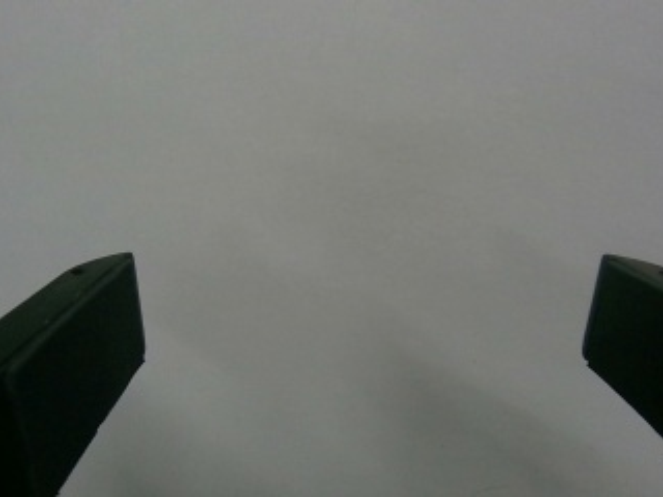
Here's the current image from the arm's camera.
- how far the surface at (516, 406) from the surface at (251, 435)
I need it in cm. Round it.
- about 9cm
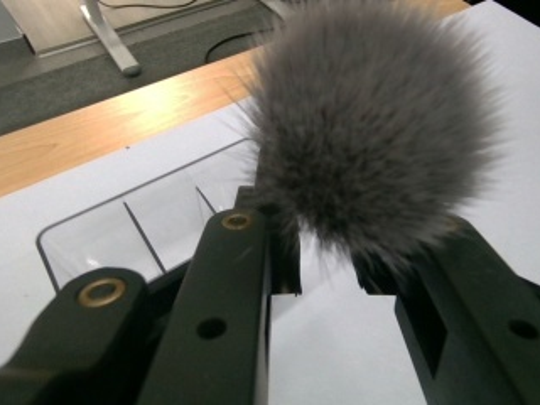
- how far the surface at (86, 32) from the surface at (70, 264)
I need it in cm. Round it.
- about 165cm
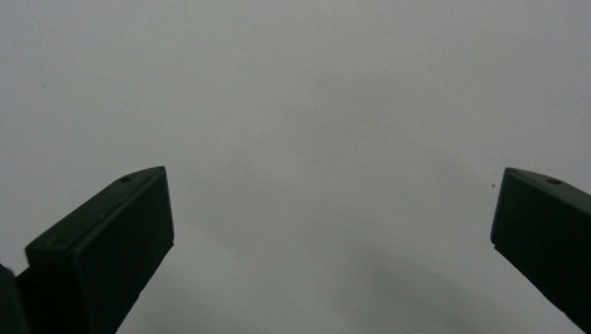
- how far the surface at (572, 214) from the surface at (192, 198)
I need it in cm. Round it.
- about 15cm
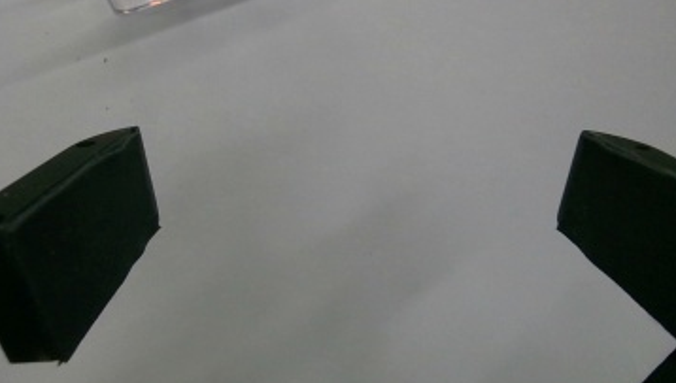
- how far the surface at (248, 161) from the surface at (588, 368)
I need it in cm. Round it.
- about 17cm
